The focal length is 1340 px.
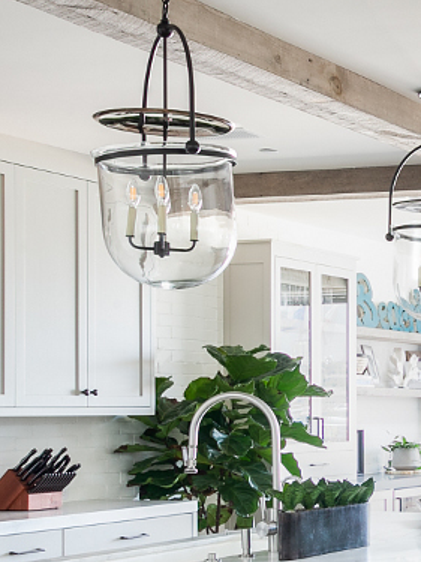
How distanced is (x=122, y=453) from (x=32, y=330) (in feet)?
3.70

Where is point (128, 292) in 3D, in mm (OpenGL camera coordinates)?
(-388, -59, -6390)

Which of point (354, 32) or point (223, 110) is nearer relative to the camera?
point (354, 32)

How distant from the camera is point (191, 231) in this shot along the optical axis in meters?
3.27

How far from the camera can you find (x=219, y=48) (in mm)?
3969

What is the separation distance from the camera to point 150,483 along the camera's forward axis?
21.5 feet

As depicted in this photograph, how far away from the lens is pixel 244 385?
669 cm

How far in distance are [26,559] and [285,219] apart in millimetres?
3358

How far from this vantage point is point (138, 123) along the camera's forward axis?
336 cm

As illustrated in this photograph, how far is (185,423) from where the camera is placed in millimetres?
6571

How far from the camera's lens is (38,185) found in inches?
231

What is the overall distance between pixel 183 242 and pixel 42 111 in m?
2.19

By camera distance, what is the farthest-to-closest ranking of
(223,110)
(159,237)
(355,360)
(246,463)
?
(355,360) → (246,463) → (223,110) → (159,237)

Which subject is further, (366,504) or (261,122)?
(261,122)

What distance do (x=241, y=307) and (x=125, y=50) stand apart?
124 inches

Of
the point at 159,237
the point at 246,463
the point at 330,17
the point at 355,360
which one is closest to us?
the point at 159,237

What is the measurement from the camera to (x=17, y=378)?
224 inches

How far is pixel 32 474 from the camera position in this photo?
5.60 meters

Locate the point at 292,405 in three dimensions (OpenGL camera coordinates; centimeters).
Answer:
(45, -67, -727)

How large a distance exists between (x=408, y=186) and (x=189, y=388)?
1.45 meters

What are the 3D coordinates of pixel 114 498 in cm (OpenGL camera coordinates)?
(-48, -108, -662)

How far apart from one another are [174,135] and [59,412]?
8.41ft

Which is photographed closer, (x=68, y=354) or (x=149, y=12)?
(x=149, y=12)
